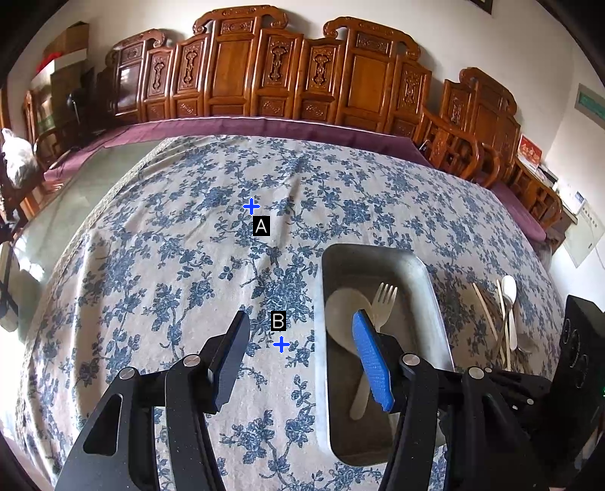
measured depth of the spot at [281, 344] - 21.7 centimetres
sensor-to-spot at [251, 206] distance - 34.8 centimetres
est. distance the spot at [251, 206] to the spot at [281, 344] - 21.8 centimetres
